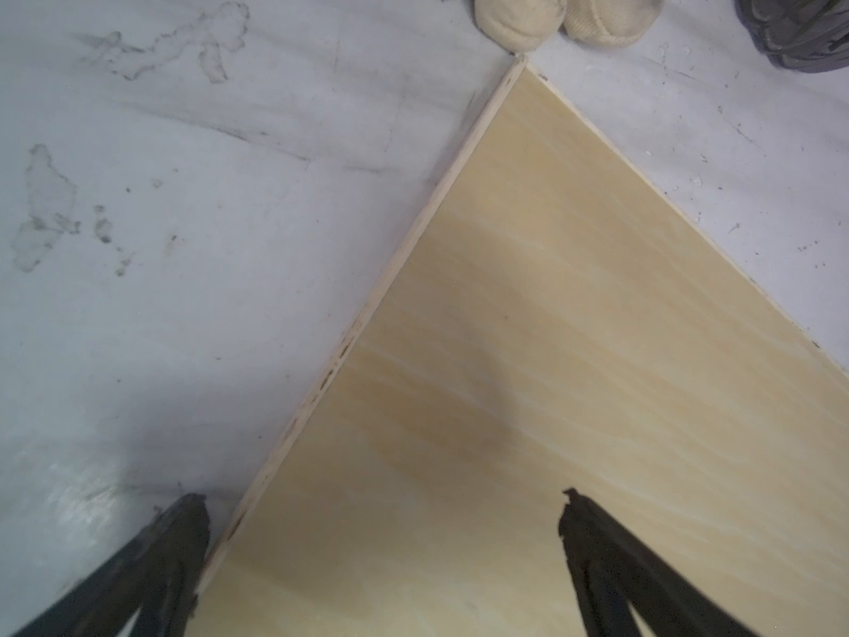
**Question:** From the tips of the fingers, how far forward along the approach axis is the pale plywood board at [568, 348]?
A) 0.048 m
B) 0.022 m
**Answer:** A)

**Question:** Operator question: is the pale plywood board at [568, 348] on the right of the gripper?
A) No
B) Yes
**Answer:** B)

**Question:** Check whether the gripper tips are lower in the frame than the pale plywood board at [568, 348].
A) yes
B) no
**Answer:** A)

